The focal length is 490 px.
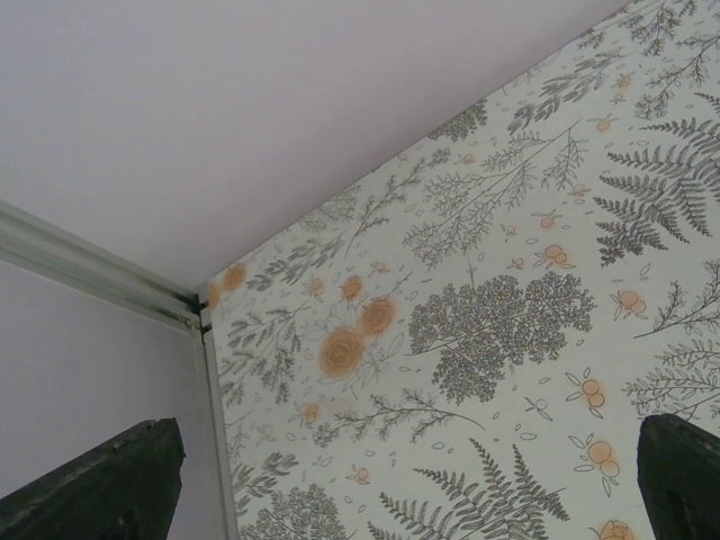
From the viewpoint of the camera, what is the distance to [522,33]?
1.303 feet

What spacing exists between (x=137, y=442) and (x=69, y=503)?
16 mm

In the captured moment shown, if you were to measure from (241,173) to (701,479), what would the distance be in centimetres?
41.7

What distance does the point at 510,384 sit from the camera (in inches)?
12.16

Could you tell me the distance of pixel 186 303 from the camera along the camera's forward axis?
52.8 centimetres

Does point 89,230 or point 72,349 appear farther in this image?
point 89,230

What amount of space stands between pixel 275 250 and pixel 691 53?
0.381m

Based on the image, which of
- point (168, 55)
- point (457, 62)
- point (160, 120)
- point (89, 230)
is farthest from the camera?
point (89, 230)

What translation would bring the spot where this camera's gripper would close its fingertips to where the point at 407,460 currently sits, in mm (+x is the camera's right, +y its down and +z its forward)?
(23, 93, 228)

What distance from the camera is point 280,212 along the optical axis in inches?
19.17

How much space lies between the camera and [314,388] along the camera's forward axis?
0.386 m

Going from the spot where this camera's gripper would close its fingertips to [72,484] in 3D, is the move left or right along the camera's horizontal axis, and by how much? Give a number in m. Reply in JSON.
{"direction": "left", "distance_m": 0.049}

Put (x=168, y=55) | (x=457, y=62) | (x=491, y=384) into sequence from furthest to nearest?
1. (x=457, y=62)
2. (x=168, y=55)
3. (x=491, y=384)

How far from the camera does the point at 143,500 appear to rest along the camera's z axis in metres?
0.087

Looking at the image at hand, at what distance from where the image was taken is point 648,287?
0.289 metres

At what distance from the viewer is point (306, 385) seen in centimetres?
39.1

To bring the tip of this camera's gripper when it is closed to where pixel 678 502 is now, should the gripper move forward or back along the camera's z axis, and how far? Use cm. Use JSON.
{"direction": "back", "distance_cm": 1.8}

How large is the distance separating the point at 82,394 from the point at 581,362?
0.368 meters

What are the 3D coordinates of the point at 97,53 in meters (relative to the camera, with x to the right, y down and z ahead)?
(-0.171, -0.141, 0.328)

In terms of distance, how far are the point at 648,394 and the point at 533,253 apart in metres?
0.118

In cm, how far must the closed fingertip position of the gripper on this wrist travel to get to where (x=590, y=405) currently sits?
22.9

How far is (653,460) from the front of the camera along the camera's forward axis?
3.32 inches

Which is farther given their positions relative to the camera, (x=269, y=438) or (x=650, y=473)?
(x=269, y=438)

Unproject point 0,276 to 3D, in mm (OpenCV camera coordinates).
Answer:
(-271, 5, 387)

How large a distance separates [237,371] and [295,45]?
271 mm

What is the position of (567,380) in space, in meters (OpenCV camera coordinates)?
(0.128, 0.068, 0.291)

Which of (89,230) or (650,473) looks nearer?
(650,473)
